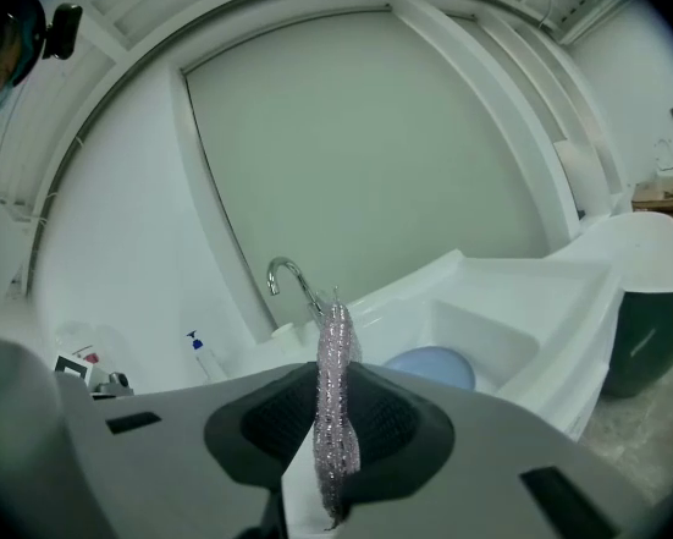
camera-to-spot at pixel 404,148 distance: 693 mm
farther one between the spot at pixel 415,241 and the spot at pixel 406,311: the spot at pixel 415,241
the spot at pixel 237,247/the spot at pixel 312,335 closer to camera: the spot at pixel 312,335
